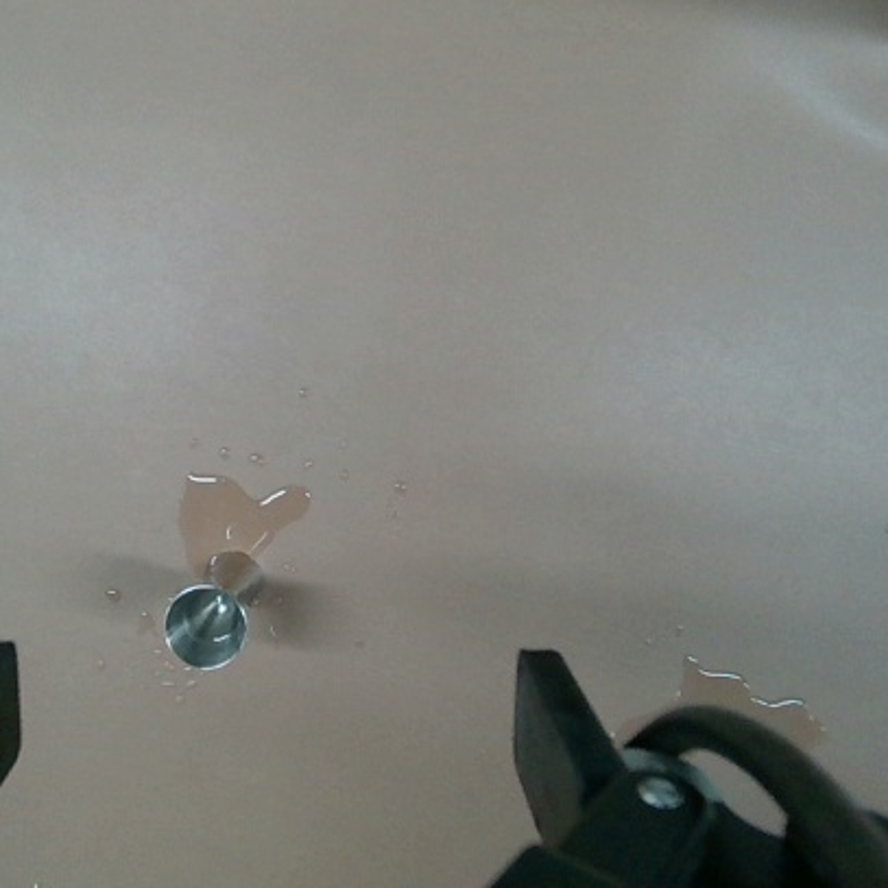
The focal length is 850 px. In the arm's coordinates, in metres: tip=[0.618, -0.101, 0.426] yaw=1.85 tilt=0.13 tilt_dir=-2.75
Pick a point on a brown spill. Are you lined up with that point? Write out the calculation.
Brown spill: at (219, 518)
Spot straight below the gripper: (318, 489)
Offset right in the picture: about -0.071 m
Offset up in the picture: about -0.019 m
Picture right, in the arm's axes = (cos(yaw), sin(yaw)) = (cos(1.85), sin(1.85)) = (-0.276, 0.961)
Picture up, in the arm's axes = (-sin(yaw), cos(yaw)) = (-0.961, -0.276)
Move = offset right * picture right + offset up * picture up = -0.071 * (-0.276, 0.961) + (-0.019) * (-0.961, -0.276) = (0.038, -0.063) m
New position = tip + move = (0.618, -0.101) + (0.038, -0.063) = (0.656, -0.164) m
Distance to move = sqrt(0.038^2 + (-0.063)^2) = 0.074 m
Lined up (within 0.02 m)? 0.074 >= 0.02, so no
